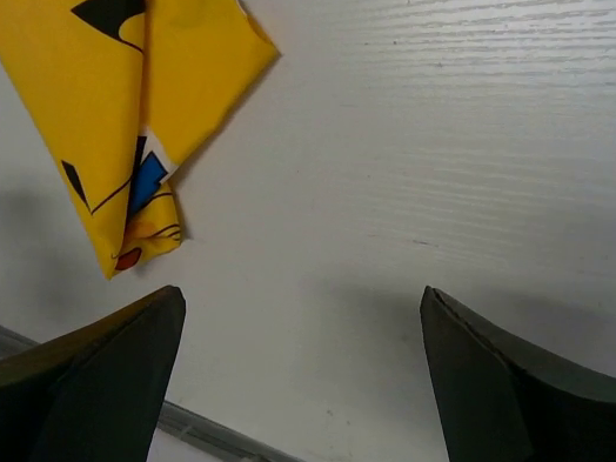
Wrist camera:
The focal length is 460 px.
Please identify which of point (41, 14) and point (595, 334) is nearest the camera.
Point (595, 334) is the nearer one.

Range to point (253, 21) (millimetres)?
Around 246 millimeters.

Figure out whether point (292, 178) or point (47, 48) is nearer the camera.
Point (292, 178) is nearer the lens.

